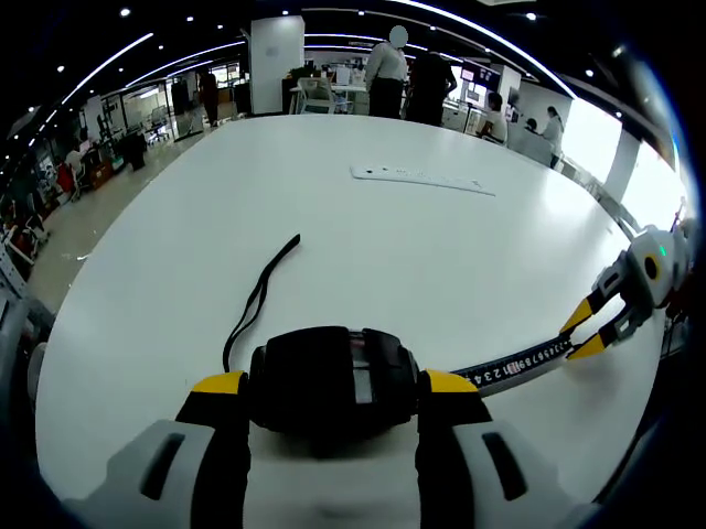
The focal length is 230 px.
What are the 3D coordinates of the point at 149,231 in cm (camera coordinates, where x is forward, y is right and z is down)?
(24.3, -27.9, -5.1)

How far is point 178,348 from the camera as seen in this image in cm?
14.9

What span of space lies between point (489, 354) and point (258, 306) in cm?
20.4

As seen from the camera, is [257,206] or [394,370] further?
[257,206]

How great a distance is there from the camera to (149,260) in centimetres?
20.9

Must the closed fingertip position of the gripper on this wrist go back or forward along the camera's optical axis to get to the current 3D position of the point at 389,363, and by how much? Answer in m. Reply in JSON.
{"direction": "back", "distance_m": 0.033}

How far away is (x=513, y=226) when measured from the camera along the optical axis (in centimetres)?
31.1

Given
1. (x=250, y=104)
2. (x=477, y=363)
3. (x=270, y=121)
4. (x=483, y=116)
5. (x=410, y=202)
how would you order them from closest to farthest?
(x=477, y=363) < (x=410, y=202) < (x=270, y=121) < (x=483, y=116) < (x=250, y=104)

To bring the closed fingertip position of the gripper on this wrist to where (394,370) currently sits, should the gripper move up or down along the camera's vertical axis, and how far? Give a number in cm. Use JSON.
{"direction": "up", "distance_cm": 1.8}

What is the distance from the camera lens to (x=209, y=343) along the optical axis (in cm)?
15.8

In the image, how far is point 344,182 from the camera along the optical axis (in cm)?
34.1

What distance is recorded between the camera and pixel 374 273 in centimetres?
22.0

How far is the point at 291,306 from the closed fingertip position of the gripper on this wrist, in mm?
91

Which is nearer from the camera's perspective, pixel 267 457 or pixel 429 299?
pixel 267 457

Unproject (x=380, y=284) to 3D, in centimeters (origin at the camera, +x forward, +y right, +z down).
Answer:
(21.1, 3.3, 1.6)

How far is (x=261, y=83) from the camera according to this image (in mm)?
3567

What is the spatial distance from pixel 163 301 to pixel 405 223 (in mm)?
289

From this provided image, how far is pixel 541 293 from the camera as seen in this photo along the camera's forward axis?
21.5 centimetres

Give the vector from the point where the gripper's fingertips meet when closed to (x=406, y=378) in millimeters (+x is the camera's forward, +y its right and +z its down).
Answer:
(-32, 22, -14)

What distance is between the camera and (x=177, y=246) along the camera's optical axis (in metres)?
0.228

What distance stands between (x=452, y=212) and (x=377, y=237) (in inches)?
5.66

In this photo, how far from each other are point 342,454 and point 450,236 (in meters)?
0.261

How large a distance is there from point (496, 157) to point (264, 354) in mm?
911

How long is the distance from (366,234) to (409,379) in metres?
0.193

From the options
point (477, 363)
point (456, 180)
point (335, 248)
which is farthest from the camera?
point (456, 180)

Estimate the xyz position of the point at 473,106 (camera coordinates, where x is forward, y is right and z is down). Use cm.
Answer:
(243.7, 193.5, -240.3)

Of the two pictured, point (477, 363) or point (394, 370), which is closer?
point (394, 370)
